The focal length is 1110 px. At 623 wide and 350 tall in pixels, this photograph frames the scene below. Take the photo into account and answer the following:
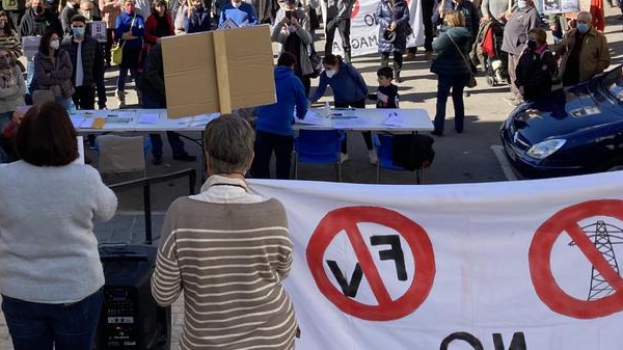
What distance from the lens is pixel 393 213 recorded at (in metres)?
4.95

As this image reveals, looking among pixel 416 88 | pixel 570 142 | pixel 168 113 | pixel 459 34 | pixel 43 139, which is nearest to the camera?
pixel 43 139

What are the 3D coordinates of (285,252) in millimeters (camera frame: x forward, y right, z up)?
(4382, -106, -308)

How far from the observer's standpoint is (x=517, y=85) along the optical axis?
13647 mm

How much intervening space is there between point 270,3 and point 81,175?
1341 centimetres

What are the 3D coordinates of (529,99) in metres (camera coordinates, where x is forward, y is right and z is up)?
(12.43, 2.42, 0.85)

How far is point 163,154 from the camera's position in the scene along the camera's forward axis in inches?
507

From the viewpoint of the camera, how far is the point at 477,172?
482 inches

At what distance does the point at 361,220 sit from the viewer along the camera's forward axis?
497 centimetres

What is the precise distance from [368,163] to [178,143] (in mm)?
2148

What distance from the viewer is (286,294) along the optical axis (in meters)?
4.58

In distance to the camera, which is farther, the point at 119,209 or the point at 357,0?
the point at 357,0

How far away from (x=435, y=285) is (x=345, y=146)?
22.0 feet

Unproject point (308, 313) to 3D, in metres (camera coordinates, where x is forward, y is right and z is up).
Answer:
(5.03, -0.01, -0.63)

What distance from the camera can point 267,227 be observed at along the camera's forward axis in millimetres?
4314

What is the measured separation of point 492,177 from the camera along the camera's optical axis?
1206 cm

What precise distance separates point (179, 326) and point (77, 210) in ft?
7.94

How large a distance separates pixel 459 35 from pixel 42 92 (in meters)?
4.91

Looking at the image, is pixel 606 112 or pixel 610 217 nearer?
pixel 610 217

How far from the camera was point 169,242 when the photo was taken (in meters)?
4.31

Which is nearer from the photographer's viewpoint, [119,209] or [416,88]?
[119,209]

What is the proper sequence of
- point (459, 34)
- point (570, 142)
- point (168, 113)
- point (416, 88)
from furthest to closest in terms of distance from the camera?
point (416, 88) → point (459, 34) → point (570, 142) → point (168, 113)

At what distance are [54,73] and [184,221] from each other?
8.56m
